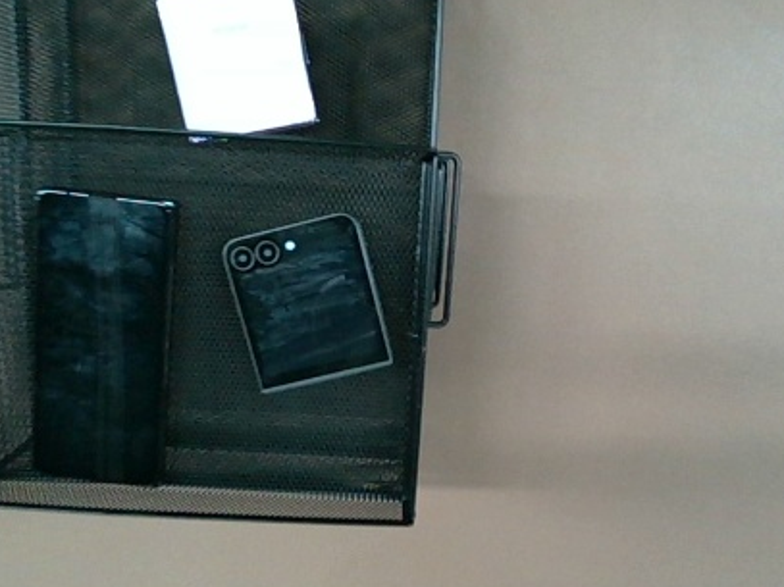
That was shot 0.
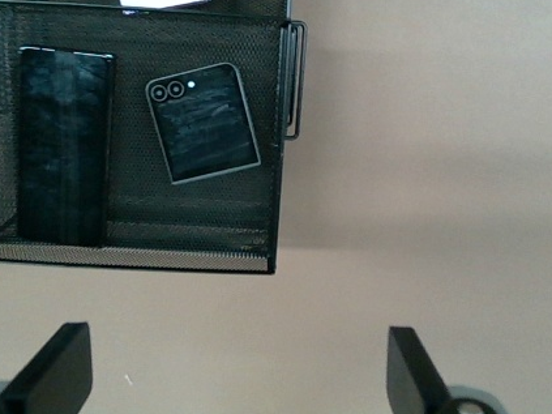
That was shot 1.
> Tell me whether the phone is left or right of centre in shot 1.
Left
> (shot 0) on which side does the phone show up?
Left
